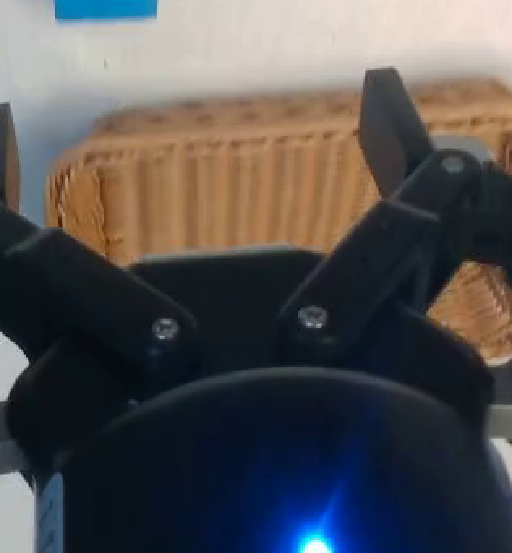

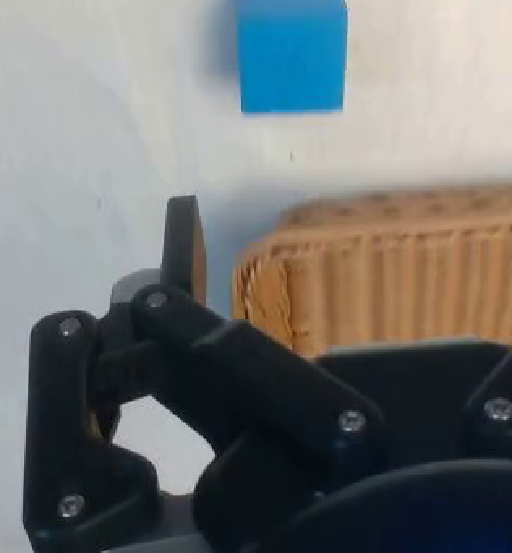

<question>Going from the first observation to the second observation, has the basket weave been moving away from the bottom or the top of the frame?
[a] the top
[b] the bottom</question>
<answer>a</answer>
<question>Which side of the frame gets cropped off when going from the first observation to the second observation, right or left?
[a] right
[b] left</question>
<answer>a</answer>
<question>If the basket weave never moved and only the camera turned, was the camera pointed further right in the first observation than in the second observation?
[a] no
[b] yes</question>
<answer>b</answer>
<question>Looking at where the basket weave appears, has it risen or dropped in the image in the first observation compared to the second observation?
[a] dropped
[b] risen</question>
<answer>b</answer>
